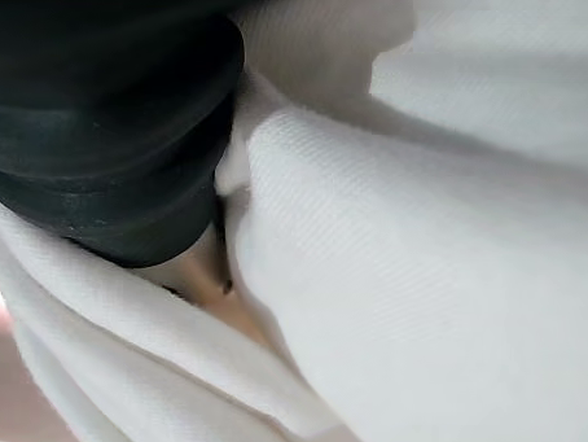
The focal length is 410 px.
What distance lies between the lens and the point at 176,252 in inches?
3.10

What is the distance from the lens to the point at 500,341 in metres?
0.068

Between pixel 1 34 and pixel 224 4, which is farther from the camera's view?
pixel 224 4

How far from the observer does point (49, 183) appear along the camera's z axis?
60 millimetres

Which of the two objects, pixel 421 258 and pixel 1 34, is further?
pixel 421 258

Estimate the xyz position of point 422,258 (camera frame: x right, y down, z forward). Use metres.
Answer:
(0.021, 0.006, 0.069)

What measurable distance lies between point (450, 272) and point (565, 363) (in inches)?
0.89

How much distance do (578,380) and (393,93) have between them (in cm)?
5.5

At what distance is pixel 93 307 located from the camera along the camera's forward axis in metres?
0.071

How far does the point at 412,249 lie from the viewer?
6.9cm

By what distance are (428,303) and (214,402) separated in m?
0.046

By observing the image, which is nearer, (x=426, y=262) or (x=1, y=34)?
(x=1, y=34)

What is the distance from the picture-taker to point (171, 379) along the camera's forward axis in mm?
77

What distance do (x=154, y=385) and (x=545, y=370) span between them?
0.069m

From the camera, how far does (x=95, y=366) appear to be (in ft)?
0.244

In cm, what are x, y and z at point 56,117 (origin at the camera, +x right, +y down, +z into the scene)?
(-3.2, -1.4, 5.4)

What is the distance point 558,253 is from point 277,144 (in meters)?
0.047

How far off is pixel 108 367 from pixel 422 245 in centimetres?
6.2

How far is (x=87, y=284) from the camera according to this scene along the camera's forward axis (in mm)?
71

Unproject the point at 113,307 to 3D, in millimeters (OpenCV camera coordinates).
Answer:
(-33, 16, 71)

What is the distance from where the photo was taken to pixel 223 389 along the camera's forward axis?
77 mm
